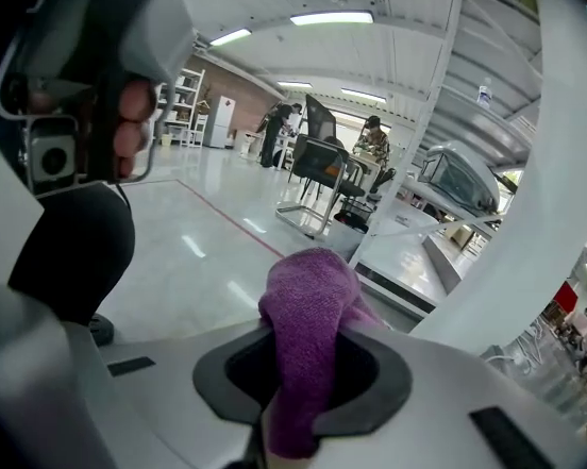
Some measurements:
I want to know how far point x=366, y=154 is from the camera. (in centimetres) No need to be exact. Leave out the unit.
181

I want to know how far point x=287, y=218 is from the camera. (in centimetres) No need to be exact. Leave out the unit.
132

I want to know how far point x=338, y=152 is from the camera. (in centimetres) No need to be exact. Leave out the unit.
89

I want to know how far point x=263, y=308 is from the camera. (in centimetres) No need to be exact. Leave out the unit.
9

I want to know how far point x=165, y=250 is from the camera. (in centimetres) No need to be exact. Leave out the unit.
70

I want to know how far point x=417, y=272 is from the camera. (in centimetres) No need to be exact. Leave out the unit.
77

